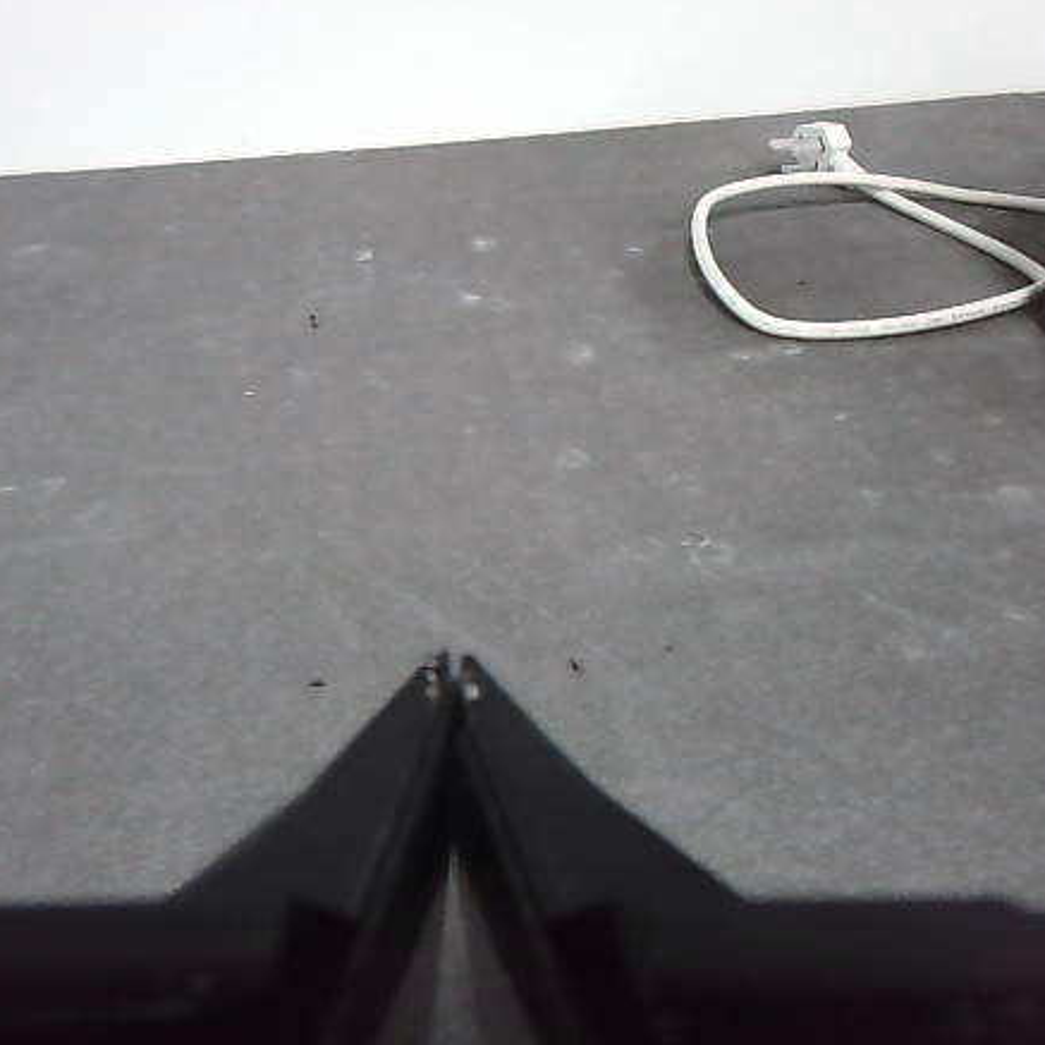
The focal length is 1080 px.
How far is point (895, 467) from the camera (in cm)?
38.4
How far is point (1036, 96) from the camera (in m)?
0.775
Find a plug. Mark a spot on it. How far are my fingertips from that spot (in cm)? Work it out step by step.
Where the fingertips would meet: pixel (449, 691), depth ≈ 13.3 cm
Plug: pixel (819, 147), depth ≈ 63.3 cm
Ahead = object depth − fingertip depth = 63.3 − 13.3 = 50.0 cm
Right of the fingertips ≈ 21.4 cm
Down from the fingertips ≈ -21.6 cm
Distance = √(ahead² + right² + down²) = √(50.0² + 21.4² + (-21.6)²) = 58.5 cm
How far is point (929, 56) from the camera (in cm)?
77.6
